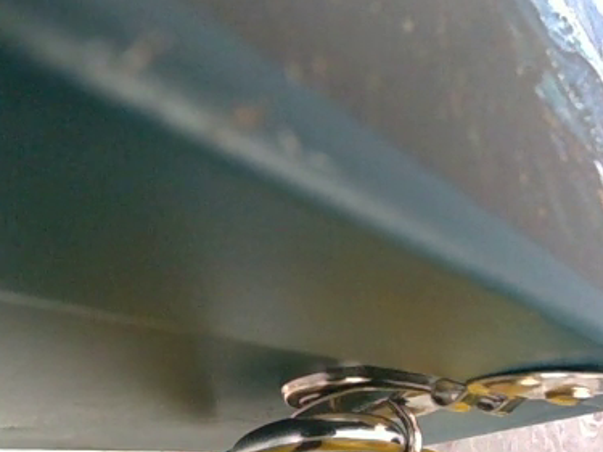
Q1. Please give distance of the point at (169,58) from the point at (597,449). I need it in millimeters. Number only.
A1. 541

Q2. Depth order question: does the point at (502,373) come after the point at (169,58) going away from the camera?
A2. yes

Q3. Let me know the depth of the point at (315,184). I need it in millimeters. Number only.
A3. 40

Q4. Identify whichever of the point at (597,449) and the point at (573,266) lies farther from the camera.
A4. point at (597,449)

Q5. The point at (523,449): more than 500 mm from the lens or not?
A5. no

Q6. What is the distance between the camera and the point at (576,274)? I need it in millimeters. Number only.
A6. 65

